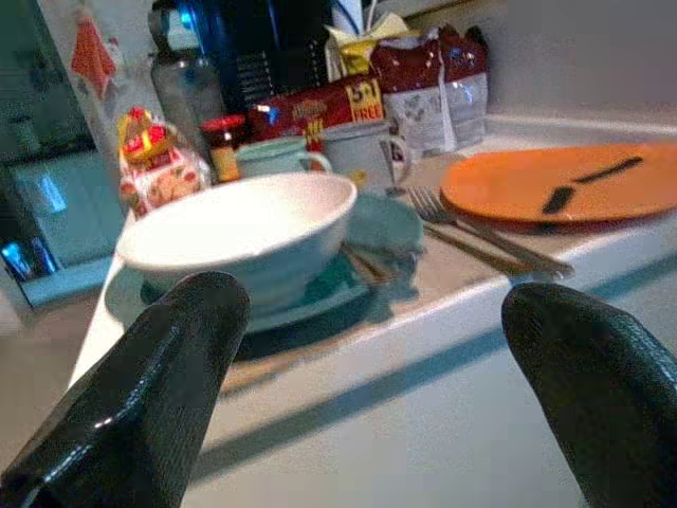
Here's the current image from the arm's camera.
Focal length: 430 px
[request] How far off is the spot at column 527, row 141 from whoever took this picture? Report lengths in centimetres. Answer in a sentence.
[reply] The estimated depth of the spot at column 527, row 141 from the camera is 57.8 centimetres.
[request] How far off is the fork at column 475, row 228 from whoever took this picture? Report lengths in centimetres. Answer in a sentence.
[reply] The estimated depth of the fork at column 475, row 228 from the camera is 35.7 centimetres.
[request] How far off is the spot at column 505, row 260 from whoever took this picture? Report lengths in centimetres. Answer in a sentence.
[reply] The estimated depth of the spot at column 505, row 260 from the camera is 30.3 centimetres.
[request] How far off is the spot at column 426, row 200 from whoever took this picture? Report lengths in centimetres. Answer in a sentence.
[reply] The estimated depth of the spot at column 426, row 200 from the camera is 43.7 centimetres.
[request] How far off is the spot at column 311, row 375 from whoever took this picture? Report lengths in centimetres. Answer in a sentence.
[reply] The estimated depth of the spot at column 311, row 375 from the camera is 24.4 centimetres.
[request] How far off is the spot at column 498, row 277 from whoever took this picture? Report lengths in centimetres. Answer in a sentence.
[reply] The estimated depth of the spot at column 498, row 277 from the camera is 28.6 centimetres.
